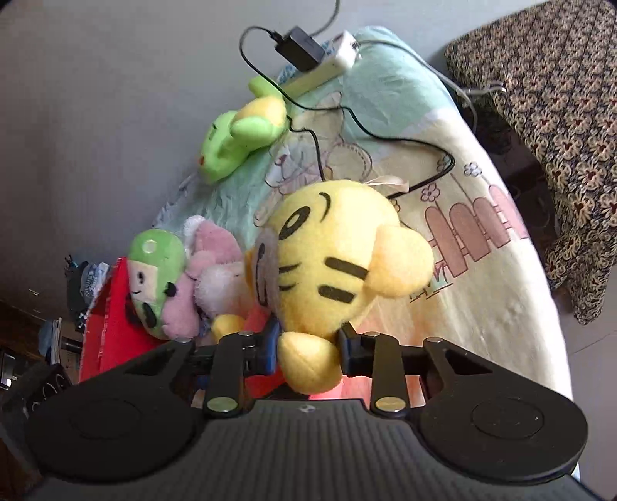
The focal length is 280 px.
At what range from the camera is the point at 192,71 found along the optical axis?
475mm

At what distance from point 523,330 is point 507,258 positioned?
0.155 ft

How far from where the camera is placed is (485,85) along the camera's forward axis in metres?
0.34

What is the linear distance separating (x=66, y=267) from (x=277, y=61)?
1.31m

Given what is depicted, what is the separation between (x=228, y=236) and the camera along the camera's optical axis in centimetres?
32.8

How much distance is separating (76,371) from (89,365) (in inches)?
40.78

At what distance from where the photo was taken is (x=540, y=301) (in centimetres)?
13.2

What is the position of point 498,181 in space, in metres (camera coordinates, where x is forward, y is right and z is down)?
(0.184, 0.147, -0.054)

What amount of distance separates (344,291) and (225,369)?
0.208ft

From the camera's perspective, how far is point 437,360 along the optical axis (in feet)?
0.24

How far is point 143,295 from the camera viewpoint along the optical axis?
0.29 metres

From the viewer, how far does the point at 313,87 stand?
0.41 meters

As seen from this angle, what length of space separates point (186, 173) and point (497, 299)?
0.75 m

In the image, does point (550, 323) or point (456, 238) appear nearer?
point (550, 323)

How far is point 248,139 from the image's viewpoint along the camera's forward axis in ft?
1.28

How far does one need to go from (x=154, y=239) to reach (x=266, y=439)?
0.30 m

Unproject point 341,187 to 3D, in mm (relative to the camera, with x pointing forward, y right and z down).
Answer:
(136, 16, -30)

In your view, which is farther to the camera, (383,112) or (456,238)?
(383,112)

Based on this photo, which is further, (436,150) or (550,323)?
(436,150)

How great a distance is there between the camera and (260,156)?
0.44 meters

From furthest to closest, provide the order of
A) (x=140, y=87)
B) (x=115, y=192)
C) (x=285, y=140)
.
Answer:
(x=115, y=192), (x=140, y=87), (x=285, y=140)

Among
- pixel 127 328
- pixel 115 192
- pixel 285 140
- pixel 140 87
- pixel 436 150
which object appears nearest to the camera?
pixel 436 150

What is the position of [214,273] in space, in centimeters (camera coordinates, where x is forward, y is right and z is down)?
(26.2, -8.8, 2.1)
